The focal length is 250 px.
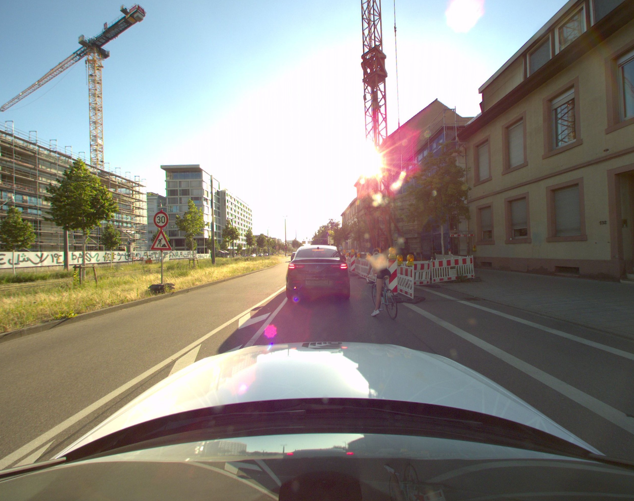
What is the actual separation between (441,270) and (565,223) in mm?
4966

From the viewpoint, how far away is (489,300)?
7.34 m

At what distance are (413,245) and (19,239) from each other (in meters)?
32.2

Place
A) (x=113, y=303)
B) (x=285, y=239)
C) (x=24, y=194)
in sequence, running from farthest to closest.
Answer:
1. (x=285, y=239)
2. (x=24, y=194)
3. (x=113, y=303)

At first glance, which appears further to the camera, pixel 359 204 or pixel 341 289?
pixel 359 204

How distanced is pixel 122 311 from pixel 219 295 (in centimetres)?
273

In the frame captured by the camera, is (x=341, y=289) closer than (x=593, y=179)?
Yes

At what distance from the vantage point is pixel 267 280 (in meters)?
12.7

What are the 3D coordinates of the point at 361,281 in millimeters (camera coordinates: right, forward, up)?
(2196, 12146, -1507)

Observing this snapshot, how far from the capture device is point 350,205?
5691cm

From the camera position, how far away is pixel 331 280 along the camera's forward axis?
23.2 ft

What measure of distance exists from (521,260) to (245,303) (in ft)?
42.2

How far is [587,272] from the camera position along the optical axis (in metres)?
8.98

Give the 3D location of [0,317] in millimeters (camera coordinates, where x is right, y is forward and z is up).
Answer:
(-6916, 5420, -1452)

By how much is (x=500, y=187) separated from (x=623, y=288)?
7.25 meters

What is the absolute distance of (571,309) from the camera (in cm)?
573

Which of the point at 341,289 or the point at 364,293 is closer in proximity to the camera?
the point at 341,289

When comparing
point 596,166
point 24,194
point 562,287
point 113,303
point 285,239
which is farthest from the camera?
point 285,239

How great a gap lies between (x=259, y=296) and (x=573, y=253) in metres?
12.1

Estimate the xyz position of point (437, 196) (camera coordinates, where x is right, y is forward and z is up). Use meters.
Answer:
(5.64, 11.44, 2.47)

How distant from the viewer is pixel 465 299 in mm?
7473

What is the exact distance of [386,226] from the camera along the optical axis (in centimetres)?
1735

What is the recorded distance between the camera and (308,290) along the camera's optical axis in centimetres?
737
